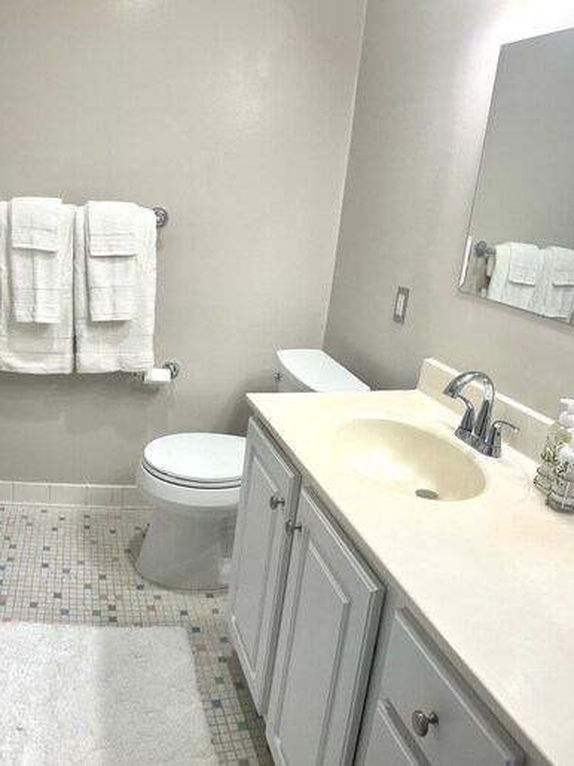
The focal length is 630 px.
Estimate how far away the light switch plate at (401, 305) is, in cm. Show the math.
Edge pixels: (404, 286), (398, 323)
Physical span ≈ 11.8 cm
Span in the image = √((404 - 398)² + (323 - 286)²) = 37 px
Distance = focal length × physical span / span in the image = 630 × 11.8 / 37 = 200.9 cm
